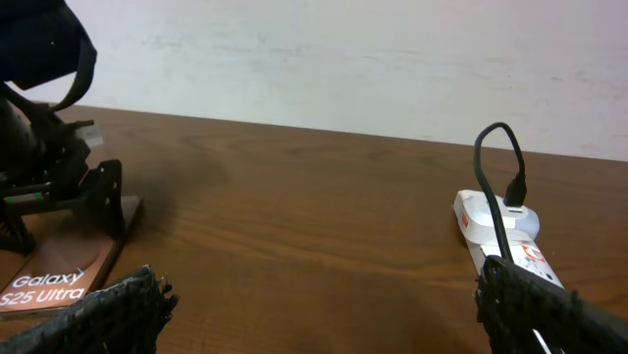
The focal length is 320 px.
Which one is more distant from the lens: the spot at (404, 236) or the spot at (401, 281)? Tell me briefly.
The spot at (404, 236), by depth.
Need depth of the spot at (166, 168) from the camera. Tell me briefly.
About 472 mm.
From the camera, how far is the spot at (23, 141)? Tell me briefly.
249 mm or so.
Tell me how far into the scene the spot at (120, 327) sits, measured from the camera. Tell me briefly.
Around 75 mm.
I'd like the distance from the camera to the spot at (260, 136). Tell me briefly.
577 mm or so.
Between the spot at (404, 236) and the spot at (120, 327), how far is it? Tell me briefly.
Estimated: 323 mm.
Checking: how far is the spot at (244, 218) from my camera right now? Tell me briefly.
Roughly 378 mm from the viewpoint.
